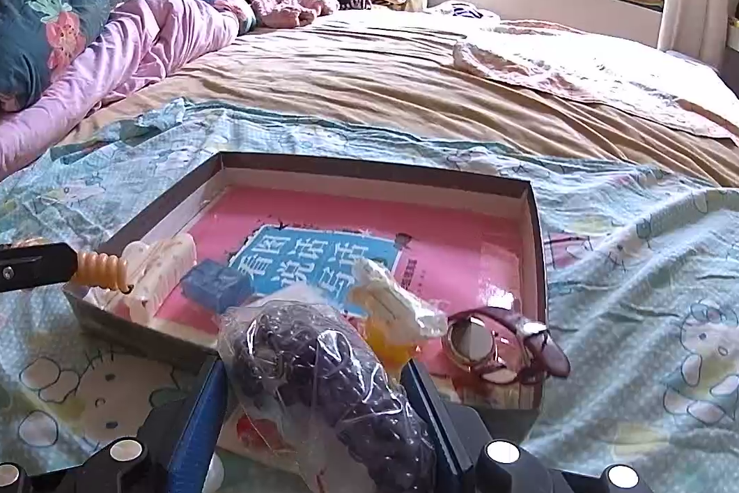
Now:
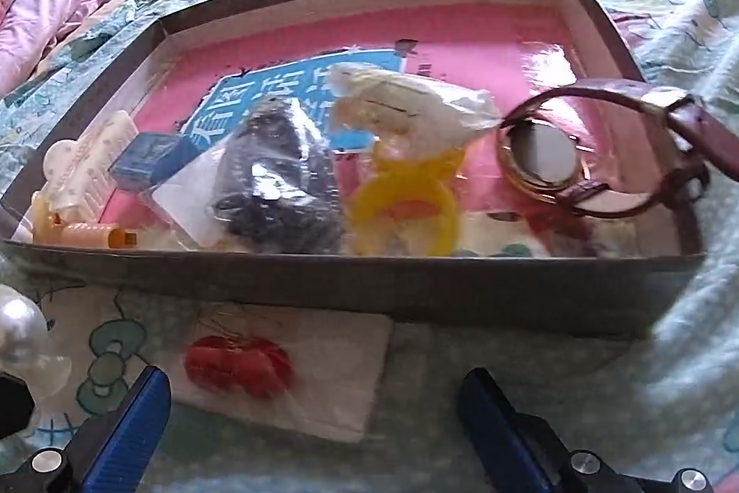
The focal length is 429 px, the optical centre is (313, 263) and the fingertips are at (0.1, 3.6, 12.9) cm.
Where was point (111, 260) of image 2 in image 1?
[176, 346]
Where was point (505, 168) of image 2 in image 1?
[446, 348]
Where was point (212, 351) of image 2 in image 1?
[248, 424]
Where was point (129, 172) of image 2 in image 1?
[200, 289]
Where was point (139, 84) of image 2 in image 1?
[196, 204]
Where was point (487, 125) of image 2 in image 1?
[435, 334]
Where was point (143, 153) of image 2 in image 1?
[211, 277]
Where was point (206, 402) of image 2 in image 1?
[241, 451]
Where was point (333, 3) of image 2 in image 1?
[356, 185]
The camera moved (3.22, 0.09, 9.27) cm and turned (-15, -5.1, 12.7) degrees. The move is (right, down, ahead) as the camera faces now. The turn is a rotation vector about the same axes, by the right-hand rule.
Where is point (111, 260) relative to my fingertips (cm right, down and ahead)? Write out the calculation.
Match in image 1: (176, 346)
Lens distortion: too large to triangulate
Estimated depth ≈ 14.0 cm
Right of the camera ≈ -7.2 cm
Down from the camera ≈ -0.1 cm
From the fingertips = (right, down, depth) - fingertips = (-7.2, -0.1, 14.0) - (0.1, 3.6, 12.9) = (-7.3, -3.7, 1.1) cm
Between the fingers? no
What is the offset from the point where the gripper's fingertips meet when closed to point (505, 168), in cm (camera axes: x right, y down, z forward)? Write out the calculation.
Match in image 1: (446, 348)
Lens distortion: too large to triangulate
Estimated depth ≈ 13.4 cm
Right of the camera ≈ 6.6 cm
Down from the camera ≈ -3.2 cm
From the fingertips = (right, down, depth) - fingertips = (6.6, -3.2, 13.4) - (0.1, 3.6, 12.9) = (6.5, -6.8, 0.5) cm
Between the fingers? no
